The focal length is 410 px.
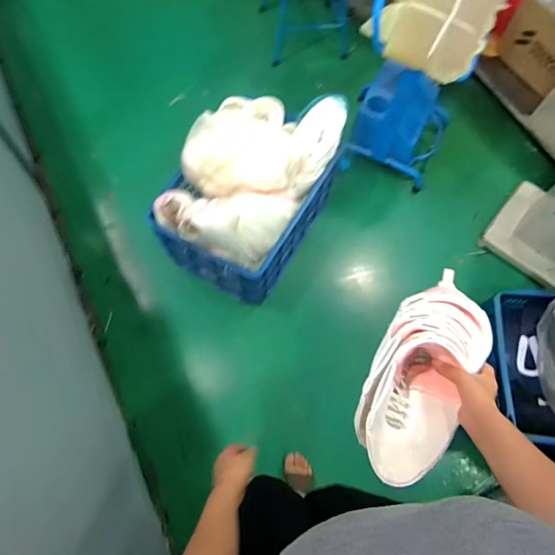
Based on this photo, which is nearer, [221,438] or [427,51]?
[427,51]

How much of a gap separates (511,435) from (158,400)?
108.3cm

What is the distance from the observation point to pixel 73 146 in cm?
171.5

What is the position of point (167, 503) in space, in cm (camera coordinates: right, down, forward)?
(-33.0, 67.7, 123.2)

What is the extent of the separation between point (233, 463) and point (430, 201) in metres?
1.348

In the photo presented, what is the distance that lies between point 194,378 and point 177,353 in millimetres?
103

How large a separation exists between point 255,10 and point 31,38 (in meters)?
1.108

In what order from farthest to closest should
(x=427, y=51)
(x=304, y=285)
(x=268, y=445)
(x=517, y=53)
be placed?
(x=517, y=53), (x=304, y=285), (x=268, y=445), (x=427, y=51)

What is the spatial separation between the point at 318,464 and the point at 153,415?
54.4cm

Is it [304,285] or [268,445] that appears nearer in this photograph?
[268,445]

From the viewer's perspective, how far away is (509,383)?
1.103m

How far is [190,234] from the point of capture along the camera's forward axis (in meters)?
1.177

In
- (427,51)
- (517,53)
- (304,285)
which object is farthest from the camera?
(517,53)

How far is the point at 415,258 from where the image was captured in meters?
1.605

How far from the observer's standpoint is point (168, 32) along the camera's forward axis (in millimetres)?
2026

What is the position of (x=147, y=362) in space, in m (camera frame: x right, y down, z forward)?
(-0.441, 0.290, 1.391)

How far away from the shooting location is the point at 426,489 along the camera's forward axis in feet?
4.155

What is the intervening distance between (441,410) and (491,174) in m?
1.354

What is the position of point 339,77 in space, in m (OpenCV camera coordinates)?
(0.289, -0.930, 1.909)

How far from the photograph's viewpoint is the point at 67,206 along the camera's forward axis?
4.830 ft

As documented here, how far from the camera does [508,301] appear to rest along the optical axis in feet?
3.863

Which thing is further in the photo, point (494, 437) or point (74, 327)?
point (74, 327)

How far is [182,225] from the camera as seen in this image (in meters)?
1.151
